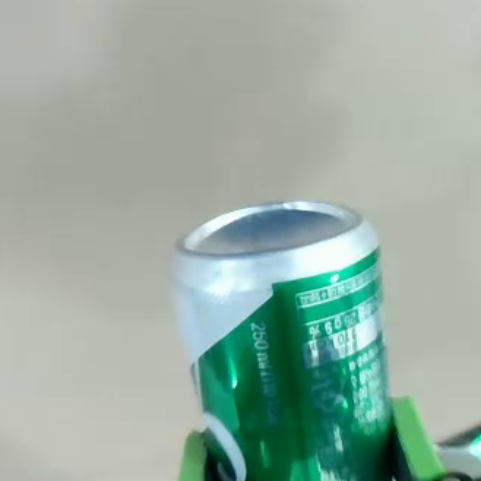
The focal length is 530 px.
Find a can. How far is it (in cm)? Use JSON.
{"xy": [275, 279], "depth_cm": 10.5}
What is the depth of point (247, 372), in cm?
11.1
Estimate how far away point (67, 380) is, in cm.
37.2
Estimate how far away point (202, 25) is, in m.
0.295
